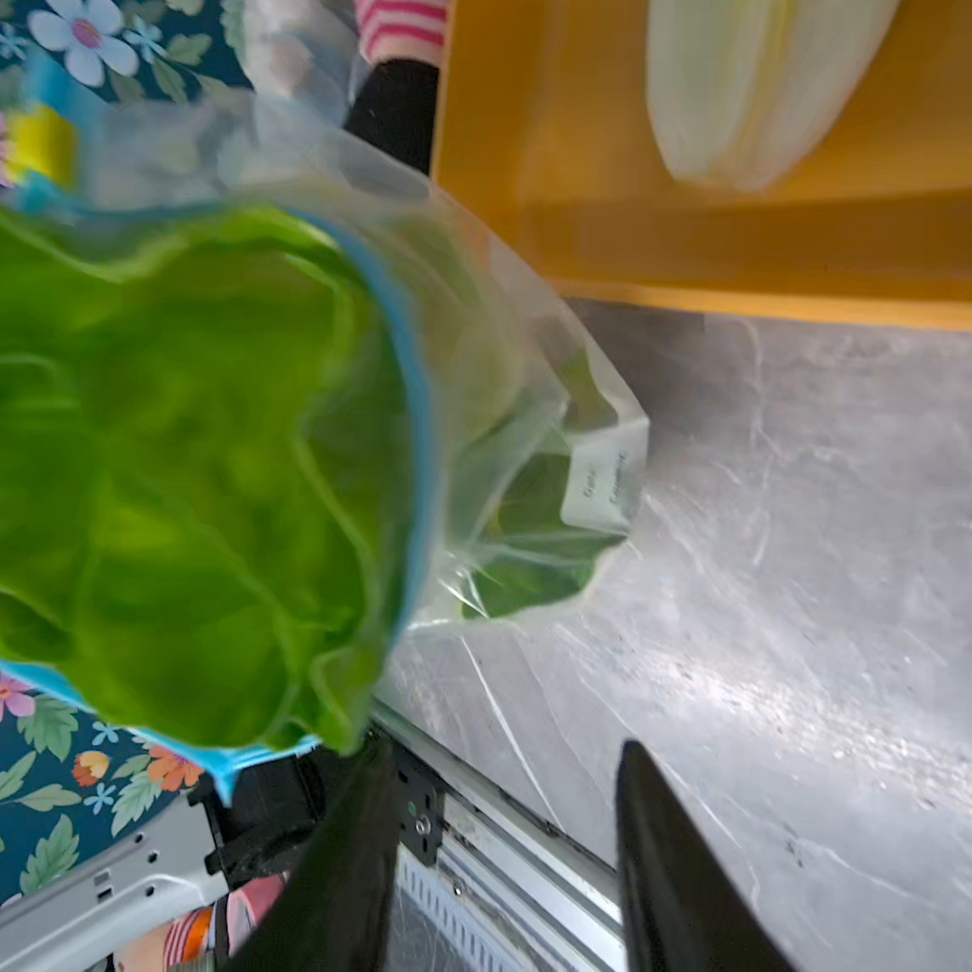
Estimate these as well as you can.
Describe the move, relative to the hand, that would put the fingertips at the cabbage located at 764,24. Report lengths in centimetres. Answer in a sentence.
To land the fingertips on the cabbage located at 764,24, translate the gripper 9.6 cm to the right, 12.3 cm up and 18.4 cm forward.
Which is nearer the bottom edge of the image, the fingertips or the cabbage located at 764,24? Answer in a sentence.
The fingertips are closer to the bottom edge than the cabbage located at 764,24.
